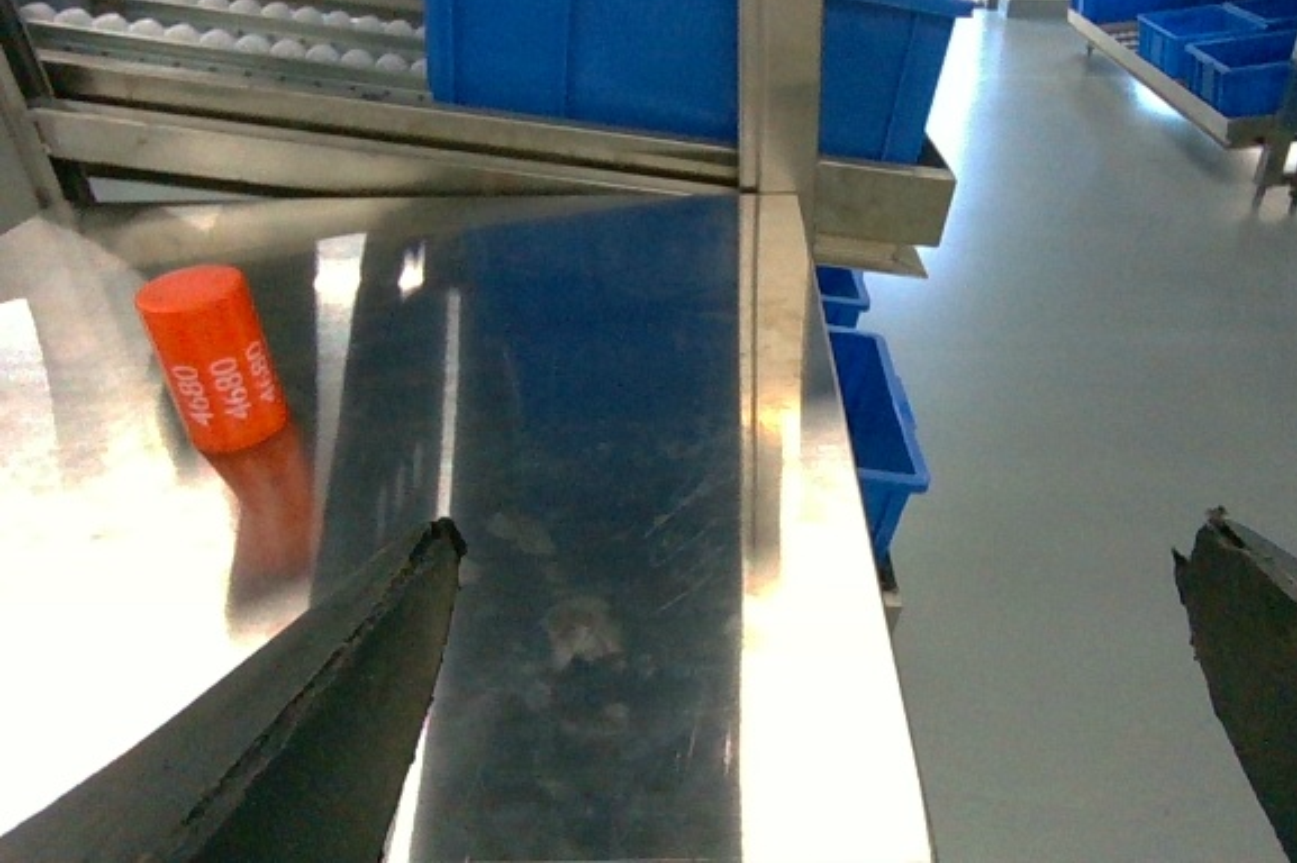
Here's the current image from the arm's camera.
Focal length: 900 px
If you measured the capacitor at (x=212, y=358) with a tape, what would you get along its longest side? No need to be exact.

About 10 centimeters

